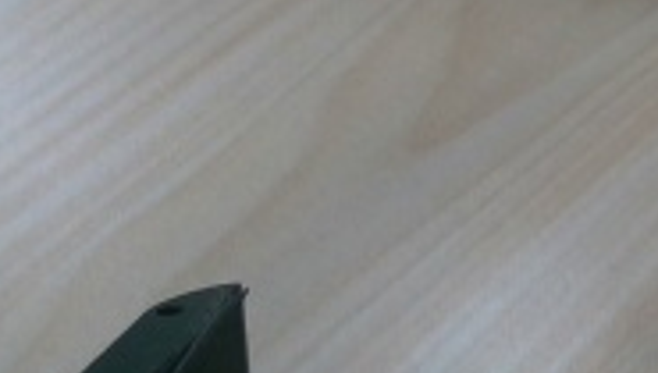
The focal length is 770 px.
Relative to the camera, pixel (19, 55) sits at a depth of 19.1cm.
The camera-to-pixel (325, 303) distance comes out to 14.1cm.
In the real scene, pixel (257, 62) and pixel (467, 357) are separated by 8.4cm, point to point.
